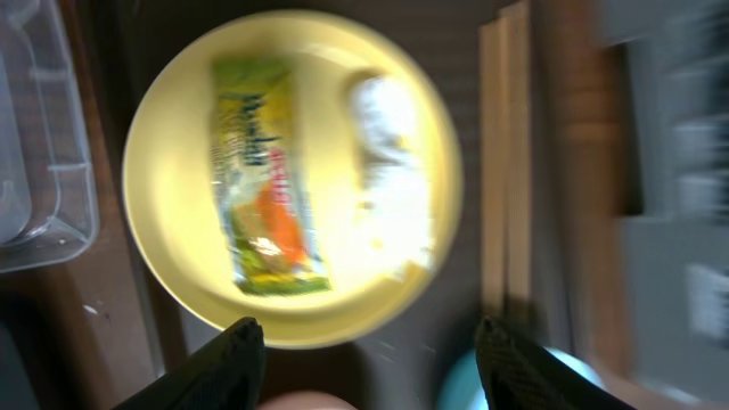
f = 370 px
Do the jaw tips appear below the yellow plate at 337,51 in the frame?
Yes.
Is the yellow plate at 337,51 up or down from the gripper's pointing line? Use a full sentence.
To aim directly at the yellow plate at 337,51, the end effector must shift, in its own frame, up.
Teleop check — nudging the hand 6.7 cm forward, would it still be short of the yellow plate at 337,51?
Yes
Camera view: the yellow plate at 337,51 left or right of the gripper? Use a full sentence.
Relative to my fingers, the yellow plate at 337,51 is on my left.
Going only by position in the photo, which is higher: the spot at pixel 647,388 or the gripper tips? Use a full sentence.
In the photo, the gripper tips appear higher than the spot at pixel 647,388.
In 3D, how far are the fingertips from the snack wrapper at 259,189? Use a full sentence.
The gap between the jaw tips and the snack wrapper at 259,189 is about 12.9 cm.
